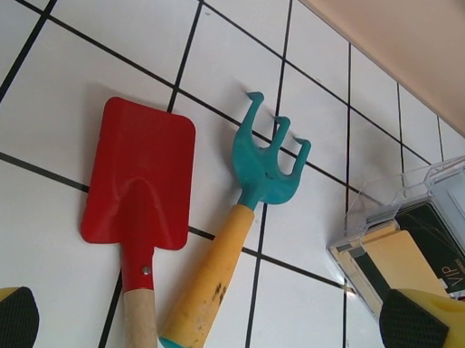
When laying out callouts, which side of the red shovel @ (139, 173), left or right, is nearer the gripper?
right
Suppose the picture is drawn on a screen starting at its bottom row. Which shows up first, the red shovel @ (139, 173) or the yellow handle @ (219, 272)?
the yellow handle
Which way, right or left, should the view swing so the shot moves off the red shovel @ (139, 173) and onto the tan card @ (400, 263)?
right
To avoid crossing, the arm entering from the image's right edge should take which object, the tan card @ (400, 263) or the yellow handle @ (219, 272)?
the tan card
